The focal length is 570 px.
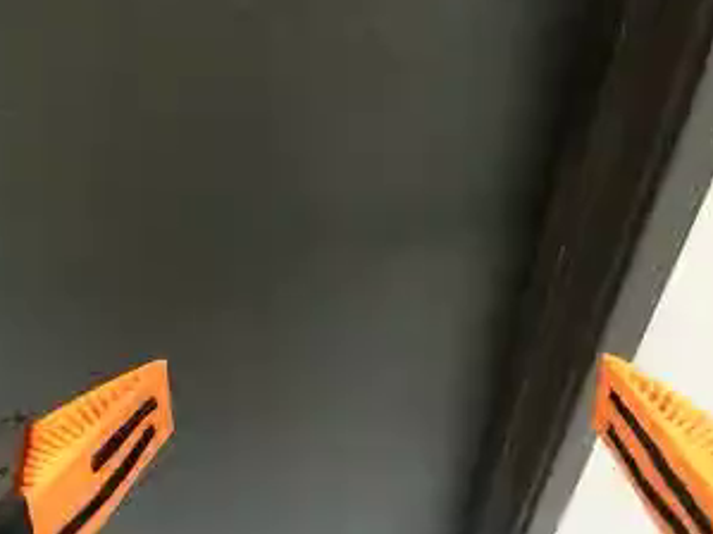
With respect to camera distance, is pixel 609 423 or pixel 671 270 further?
pixel 671 270

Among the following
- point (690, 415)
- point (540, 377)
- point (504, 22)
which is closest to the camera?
point (690, 415)

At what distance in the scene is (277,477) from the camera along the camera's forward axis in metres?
0.561

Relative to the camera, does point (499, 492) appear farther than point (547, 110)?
Yes

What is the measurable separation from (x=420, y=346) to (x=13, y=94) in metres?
0.344

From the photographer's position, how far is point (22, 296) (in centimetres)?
36.7

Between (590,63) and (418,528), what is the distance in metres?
0.574

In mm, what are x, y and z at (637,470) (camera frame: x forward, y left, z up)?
(157, -77, -56)

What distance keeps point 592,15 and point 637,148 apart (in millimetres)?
85

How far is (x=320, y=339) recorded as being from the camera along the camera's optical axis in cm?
45.7

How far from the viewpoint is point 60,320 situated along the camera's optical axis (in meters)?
0.387

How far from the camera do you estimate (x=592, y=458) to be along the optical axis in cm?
54.4

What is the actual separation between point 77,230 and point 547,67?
308 mm

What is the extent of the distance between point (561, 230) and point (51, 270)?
1.139ft

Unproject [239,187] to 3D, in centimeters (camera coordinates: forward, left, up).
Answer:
(35.4, 7.3, 5.0)

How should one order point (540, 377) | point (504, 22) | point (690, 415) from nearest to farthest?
point (690, 415), point (504, 22), point (540, 377)

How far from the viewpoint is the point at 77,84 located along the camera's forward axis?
0.964ft

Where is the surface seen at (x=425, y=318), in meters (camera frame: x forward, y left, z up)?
(0.470, -0.057, -0.042)

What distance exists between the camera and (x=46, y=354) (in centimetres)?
40.1

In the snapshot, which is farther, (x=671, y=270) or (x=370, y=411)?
(x=370, y=411)

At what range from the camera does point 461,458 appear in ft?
2.067

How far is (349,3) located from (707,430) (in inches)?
10.17

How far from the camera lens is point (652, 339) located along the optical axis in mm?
440
